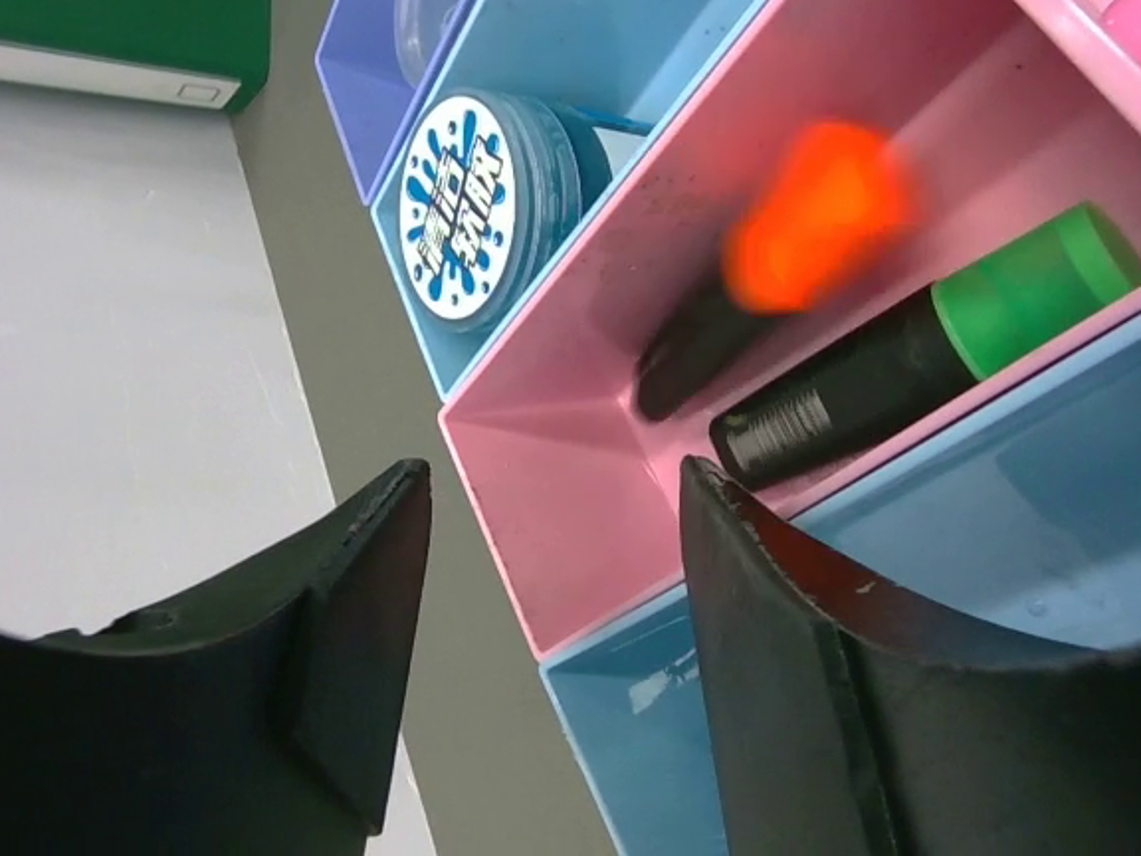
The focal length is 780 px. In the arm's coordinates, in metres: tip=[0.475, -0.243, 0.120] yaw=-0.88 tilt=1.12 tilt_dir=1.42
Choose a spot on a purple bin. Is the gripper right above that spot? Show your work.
Purple bin: at (375, 107)
Where the gripper would land: (806, 433)
Gap right in the image ~ -0.151 m
Gap up in the image ~ 0.099 m
Image right, in the arm's axes = (cos(yaw), sin(yaw)) = (cos(-0.88), sin(-0.88)) = (0.637, -0.771)
Image up, in the arm's axes = (-sin(yaw), cos(yaw)) = (0.771, 0.637)
Move = gap right * image right + gap up * image up = -0.151 * (0.637, -0.771) + 0.099 * (0.771, 0.637) = (-0.020, 0.179) m
Target = tip + move = (0.475, -0.243) + (-0.020, 0.179) = (0.455, -0.064) m
Length of the move = sqrt((-0.020)**2 + 0.179**2) = 0.180 m
Lined up (within 0.02 m)? 0.180 >= 0.02, so no
